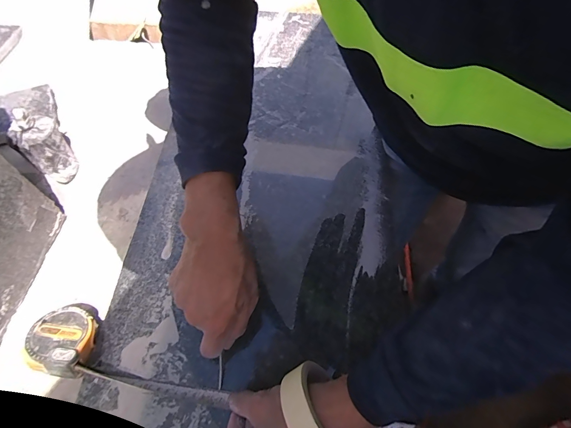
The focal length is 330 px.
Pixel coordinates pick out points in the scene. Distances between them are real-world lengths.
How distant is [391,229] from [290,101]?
1.024 ft

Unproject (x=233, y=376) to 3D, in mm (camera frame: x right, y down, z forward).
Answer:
(-59, 187, 379)

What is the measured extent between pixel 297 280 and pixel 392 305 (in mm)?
126

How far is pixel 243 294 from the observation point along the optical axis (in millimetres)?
338

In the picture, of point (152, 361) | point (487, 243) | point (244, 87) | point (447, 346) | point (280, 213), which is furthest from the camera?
point (487, 243)

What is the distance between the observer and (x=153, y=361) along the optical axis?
38.5cm

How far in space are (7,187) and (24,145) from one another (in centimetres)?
12.9

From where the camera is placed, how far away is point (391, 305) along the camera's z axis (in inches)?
16.83

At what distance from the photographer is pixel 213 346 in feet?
1.154

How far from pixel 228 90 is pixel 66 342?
327 millimetres

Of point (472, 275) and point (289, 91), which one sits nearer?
point (472, 275)

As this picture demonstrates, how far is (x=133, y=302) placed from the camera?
0.419 meters

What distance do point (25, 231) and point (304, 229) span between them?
0.364 m

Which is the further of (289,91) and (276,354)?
(289,91)

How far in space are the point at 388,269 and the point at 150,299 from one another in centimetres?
31.6

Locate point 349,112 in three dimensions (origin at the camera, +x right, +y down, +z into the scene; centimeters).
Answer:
(11.6, -18.6, 60.5)

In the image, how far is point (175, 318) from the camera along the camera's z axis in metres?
0.411

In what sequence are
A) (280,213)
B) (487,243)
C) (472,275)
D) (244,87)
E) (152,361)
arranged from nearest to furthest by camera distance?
1. (472,275)
2. (244,87)
3. (152,361)
4. (280,213)
5. (487,243)

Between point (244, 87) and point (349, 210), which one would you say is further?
point (349, 210)

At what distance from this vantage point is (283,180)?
1.711 feet

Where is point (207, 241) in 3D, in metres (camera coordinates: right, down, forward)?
(-0.075, 0.027, 0.321)

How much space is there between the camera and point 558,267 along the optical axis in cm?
20.5

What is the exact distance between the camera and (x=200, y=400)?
0.366 m
